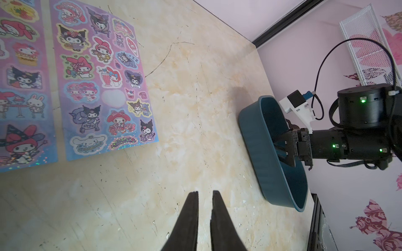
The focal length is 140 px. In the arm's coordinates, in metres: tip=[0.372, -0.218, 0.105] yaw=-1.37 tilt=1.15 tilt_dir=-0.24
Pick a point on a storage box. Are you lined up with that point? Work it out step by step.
Storage box: pixel (254, 135)
Where the gripper would land if it went straight down: (146, 200)
Error right in the image ~ 0.204 m
Error up in the image ~ 0.120 m
Image right, in the arm's axes = (cos(yaw), sin(yaw)) = (cos(-1.37), sin(-1.37)) = (0.199, -0.980)
Image up, in the arm's axes = (-sin(yaw), cos(yaw)) = (0.980, 0.199)
Move = error right * image right + error up * image up = 0.204 * (0.199, -0.980) + 0.120 * (0.980, 0.199) = (0.158, -0.176) m
Goal = tip + move = (0.372, -0.218) + (0.158, -0.176) = (0.530, -0.394) m
Distance to move = sqrt(0.158**2 + (-0.176)**2) = 0.237 m
Lined up (within 0.02 m)? 0.237 >= 0.02, so no
